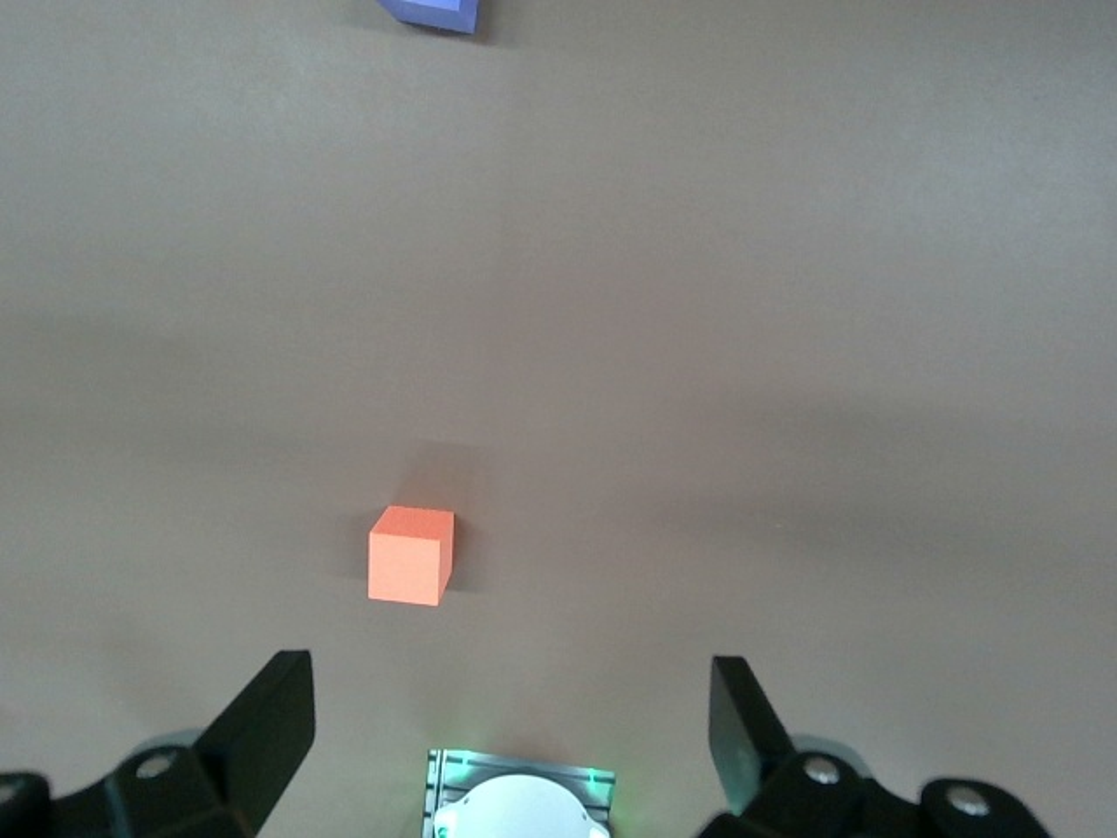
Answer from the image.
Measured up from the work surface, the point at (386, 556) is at 0.057 m.
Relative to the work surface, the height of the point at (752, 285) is 0.000 m.
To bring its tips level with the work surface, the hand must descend 0.422 m.
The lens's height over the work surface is 0.560 m.
